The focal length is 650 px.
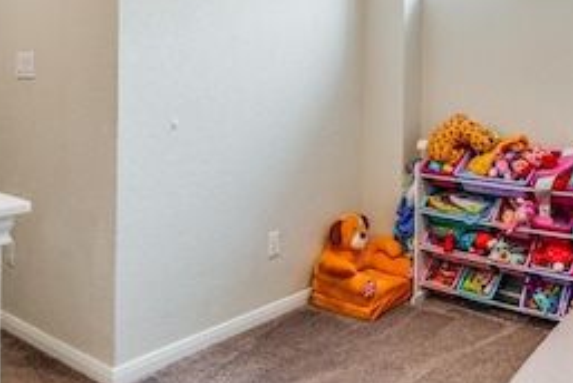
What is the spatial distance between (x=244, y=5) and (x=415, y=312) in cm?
185

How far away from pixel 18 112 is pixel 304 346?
1.76m

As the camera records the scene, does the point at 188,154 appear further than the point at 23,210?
Yes

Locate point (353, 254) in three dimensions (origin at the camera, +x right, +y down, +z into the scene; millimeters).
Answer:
(381, 343, 3803)

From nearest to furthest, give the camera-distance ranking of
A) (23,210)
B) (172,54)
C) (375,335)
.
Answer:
(23,210) < (172,54) < (375,335)

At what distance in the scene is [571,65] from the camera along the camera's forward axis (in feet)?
11.2

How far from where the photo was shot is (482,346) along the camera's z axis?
3.18 m

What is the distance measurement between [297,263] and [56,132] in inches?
58.0

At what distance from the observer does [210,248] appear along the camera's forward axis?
3126mm

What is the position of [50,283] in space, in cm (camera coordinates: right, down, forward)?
(-108, 41, 307)

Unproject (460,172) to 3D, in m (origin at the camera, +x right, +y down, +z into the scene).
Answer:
(0.94, -0.12, 3.54)

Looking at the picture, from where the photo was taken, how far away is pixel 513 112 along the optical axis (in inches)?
143

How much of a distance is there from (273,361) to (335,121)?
1431mm

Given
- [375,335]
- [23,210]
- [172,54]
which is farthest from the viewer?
[375,335]

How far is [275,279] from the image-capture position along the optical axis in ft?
11.6

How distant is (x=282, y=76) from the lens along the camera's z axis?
3361mm

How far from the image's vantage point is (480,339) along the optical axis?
3257mm

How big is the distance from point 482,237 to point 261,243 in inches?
46.8

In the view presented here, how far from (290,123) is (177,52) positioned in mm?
855

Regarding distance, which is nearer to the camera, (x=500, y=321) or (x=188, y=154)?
(x=188, y=154)

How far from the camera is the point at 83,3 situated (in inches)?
106

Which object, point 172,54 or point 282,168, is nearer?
point 172,54

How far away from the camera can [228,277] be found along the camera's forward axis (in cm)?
324
